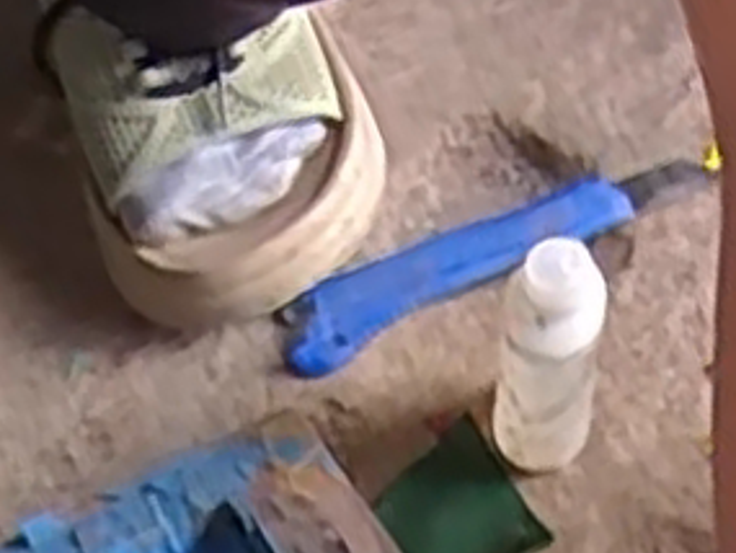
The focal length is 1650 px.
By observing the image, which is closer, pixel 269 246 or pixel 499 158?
pixel 269 246

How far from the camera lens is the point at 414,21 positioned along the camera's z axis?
666 mm

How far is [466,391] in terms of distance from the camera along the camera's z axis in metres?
0.561

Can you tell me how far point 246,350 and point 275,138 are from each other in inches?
2.91

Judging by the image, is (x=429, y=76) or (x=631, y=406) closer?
(x=631, y=406)

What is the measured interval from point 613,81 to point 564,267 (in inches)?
7.24

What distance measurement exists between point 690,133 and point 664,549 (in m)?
0.175

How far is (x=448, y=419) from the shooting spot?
0.553m

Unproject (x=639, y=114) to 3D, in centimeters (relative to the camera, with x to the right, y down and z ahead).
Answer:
(10.3, -6.2, 62.9)

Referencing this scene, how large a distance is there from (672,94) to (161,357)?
21.9 centimetres

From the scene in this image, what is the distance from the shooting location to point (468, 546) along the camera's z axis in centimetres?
52.7

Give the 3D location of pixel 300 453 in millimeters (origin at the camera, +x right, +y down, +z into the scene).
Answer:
(-20, 53, 497)

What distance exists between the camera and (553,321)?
0.482m

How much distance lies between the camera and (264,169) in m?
0.574

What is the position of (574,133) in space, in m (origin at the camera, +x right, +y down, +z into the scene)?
(0.078, -0.054, 0.625)

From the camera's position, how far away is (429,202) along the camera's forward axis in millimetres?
621

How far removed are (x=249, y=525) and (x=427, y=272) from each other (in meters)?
0.135

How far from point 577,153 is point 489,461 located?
0.138 meters

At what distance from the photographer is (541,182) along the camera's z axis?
0.620 m

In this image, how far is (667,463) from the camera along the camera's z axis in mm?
540
